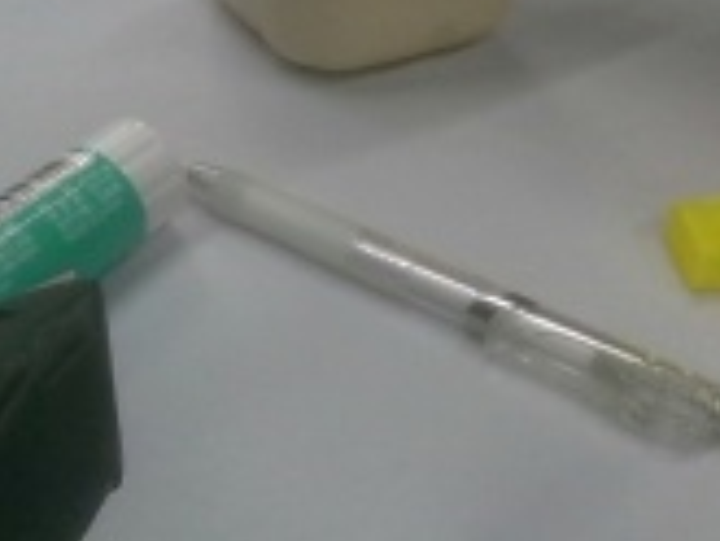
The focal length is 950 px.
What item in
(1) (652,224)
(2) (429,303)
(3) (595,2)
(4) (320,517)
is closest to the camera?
(4) (320,517)

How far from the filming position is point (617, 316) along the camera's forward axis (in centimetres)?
21.3

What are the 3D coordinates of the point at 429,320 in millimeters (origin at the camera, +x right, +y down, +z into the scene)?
(16, 11, 208)

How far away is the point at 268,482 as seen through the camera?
6.91 inches

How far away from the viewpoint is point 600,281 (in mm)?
221

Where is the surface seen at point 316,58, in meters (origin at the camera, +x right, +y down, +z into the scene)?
(-0.012, -0.060, 0.267)

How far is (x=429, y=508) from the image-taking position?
0.17m

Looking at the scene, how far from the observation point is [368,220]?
0.23 metres

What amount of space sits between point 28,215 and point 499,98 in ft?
0.47

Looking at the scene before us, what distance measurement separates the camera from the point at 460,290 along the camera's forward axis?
8.07 inches

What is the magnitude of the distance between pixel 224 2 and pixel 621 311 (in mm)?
156

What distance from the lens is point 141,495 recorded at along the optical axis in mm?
172

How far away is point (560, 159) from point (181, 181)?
10.4 cm

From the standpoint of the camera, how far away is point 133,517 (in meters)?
0.17

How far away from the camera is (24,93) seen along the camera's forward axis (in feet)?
0.84

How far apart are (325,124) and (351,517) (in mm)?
121

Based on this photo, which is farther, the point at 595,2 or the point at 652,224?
the point at 595,2

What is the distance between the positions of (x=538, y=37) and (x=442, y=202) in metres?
0.09

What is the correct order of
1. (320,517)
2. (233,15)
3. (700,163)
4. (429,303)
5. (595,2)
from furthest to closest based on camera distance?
(595,2) → (233,15) → (700,163) → (429,303) → (320,517)

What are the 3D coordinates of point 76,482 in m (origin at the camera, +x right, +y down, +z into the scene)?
(-0.024, 0.018, 0.083)

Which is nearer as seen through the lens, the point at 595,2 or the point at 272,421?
the point at 272,421

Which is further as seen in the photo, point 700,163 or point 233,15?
point 233,15
